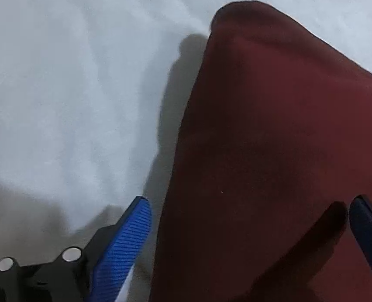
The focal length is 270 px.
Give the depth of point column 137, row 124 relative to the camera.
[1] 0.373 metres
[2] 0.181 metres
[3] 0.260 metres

2

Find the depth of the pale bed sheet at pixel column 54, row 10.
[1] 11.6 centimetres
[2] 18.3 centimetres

2

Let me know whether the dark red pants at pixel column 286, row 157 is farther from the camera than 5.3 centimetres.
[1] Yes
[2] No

1

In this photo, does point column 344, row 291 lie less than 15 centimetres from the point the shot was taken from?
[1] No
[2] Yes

2

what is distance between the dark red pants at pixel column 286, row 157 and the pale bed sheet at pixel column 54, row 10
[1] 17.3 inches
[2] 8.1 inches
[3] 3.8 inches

2

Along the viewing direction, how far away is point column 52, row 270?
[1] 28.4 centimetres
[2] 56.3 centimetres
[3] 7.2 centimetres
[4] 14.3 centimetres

3

